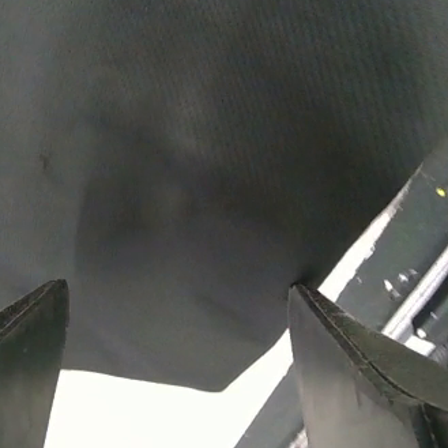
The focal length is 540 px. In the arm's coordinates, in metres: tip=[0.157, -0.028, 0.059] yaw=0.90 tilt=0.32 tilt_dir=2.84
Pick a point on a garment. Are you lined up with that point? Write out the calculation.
Garment: at (155, 100)
Where the gripper would land: (188, 244)
Gap right in the picture ≈ -0.010 m
Gap up in the picture ≈ 0.043 m
Picture right, in the arm's axes = (cos(yaw), sin(yaw)) = (cos(0.90), sin(0.90)) = (0.622, 0.783)
Picture up, in the arm's axes = (-sin(yaw), cos(yaw)) = (-0.783, 0.622)
Move = gap right × picture right + gap up × picture up = -0.010 × (0.622, 0.783) + 0.043 × (-0.783, 0.622) = (-0.040, 0.019) m
Goal = tip + move = (0.157, -0.028) + (-0.040, 0.019) = (0.117, -0.009) m
Distance to move = √((-0.040)² + 0.019²) = 0.044 m
Lined up (within 0.02 m)? 0.044 ≥ 0.02, so no
